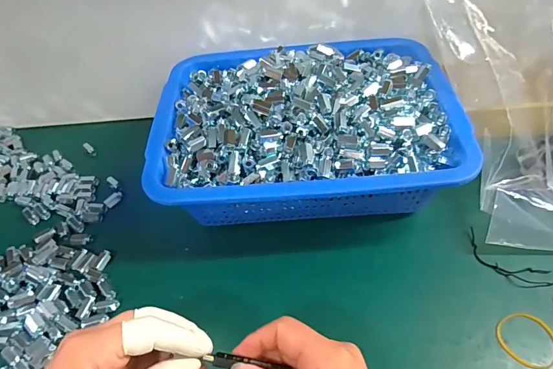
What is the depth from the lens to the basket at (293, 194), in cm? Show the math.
Edges: (140, 175), (482, 151)
Actual span parallel to the image plane ≈ 37.6 cm
Apparent span = √((482 - 140)² + (175 - 151)²) = 343 px
Focal length ≈ 390 px
Depth = focal length · actual span / apparent span = 390 · 37.6 / 343 = 42.8 cm
